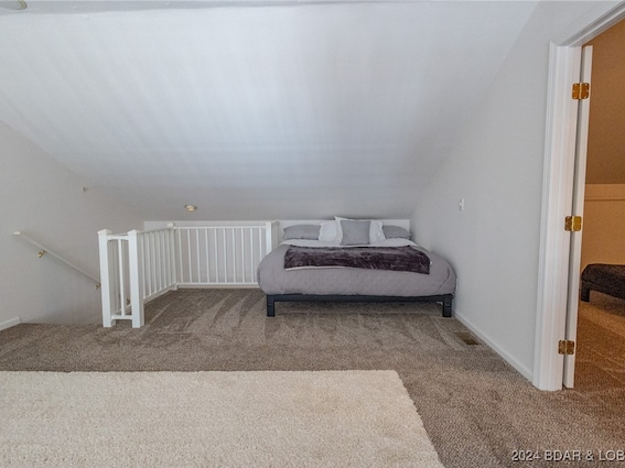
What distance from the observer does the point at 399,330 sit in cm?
272

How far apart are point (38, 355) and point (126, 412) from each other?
1.14 metres

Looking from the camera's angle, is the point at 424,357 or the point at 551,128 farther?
the point at 424,357

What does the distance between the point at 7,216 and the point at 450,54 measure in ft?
11.9

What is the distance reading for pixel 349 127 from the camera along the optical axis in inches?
114

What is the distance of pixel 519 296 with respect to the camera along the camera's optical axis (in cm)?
202

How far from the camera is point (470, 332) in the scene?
2.68 m

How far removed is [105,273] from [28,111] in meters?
1.46

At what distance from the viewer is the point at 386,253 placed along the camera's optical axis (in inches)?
125

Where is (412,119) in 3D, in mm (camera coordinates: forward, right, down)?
(2808, 841, -960)

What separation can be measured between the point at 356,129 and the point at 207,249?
2723 millimetres

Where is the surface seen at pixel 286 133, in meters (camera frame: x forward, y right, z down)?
(2.99, -0.23, -0.89)

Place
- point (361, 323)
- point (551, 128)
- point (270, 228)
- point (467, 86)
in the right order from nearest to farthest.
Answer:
point (551, 128) < point (467, 86) < point (361, 323) < point (270, 228)

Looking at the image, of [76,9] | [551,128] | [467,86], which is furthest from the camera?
[467,86]

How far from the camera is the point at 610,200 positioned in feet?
13.6

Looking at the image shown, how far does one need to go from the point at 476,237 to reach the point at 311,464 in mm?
2006

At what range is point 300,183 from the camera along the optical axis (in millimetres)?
3749

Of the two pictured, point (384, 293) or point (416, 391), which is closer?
point (416, 391)

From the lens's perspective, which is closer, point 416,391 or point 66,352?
point 416,391

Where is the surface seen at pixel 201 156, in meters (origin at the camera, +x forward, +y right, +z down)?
(3.32, -1.09, -0.76)

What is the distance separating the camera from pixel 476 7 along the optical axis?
6.62ft

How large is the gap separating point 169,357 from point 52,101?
224cm

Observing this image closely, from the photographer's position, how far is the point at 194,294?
3.99 metres
